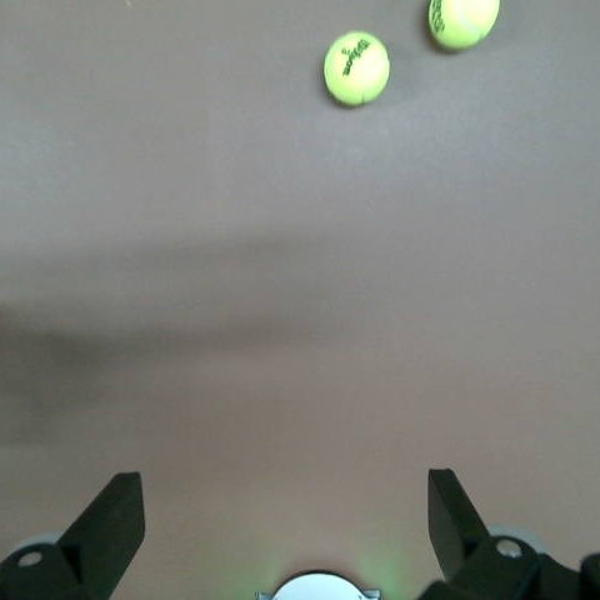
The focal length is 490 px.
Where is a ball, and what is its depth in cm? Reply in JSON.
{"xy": [358, 63], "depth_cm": 47.9}
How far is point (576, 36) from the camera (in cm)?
52.1
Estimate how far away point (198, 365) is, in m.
0.63
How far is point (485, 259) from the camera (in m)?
0.59
